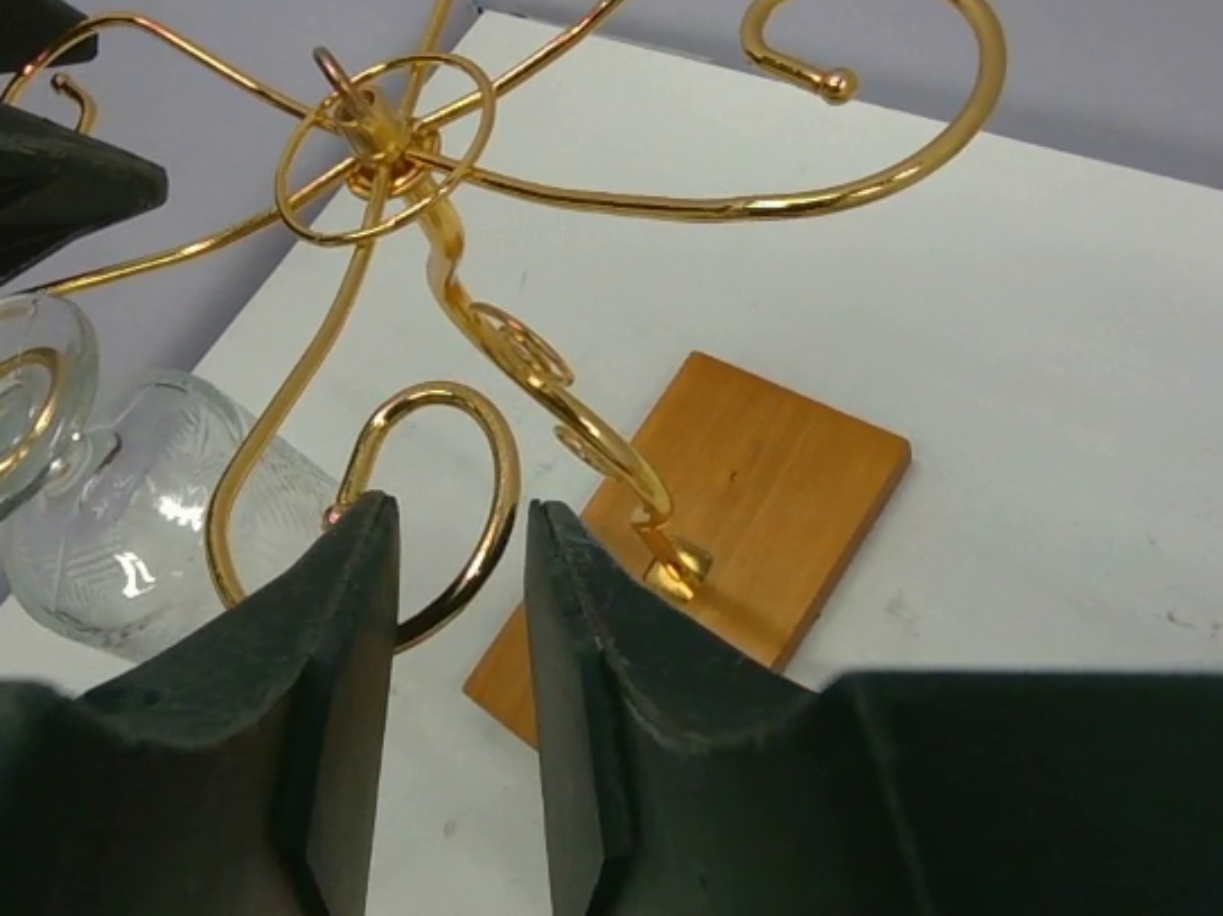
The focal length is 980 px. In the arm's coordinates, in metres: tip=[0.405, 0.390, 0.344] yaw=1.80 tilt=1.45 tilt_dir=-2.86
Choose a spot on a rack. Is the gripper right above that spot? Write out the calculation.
Rack: pixel (761, 474)
Where the gripper would land: (799, 831)
Gap right in the image: about 0.013 m, ignoring height (the point only appears left of the landing spot because of the viewpoint)
Gap up in the image: about 0.155 m
Image right, in the arm's axes = (cos(yaw), sin(yaw)) = (cos(1.80), sin(1.80)) = (-0.227, 0.974)
Image up, in the arm's axes = (-sin(yaw), cos(yaw)) = (-0.974, -0.227)
Move = gap right * image right + gap up * image up = 0.013 * (-0.227, 0.974) + 0.155 * (-0.974, -0.227) = (-0.154, -0.023) m
Target = tip + move = (0.405, 0.390) + (-0.154, -0.023) = (0.251, 0.367) m
Distance to move = sqrt((-0.154)^2 + (-0.023)^2) = 0.156 m
Lined up (within 0.02 m)? 0.156 >= 0.02, so no
